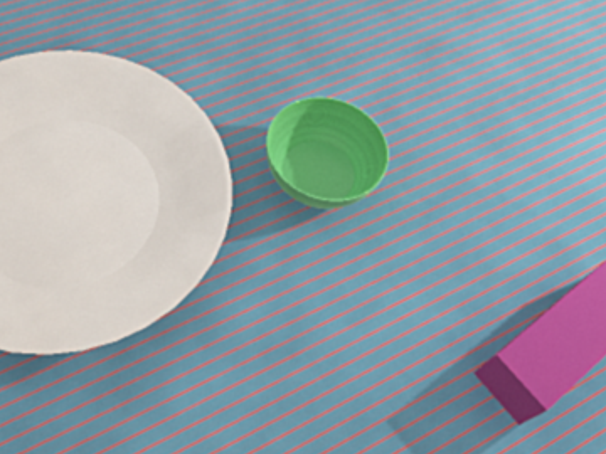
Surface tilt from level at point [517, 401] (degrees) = 90
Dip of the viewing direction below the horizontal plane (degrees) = 61
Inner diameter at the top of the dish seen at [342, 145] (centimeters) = 8.6
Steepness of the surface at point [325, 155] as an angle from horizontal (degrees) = 0
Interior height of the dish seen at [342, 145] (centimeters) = 3.5
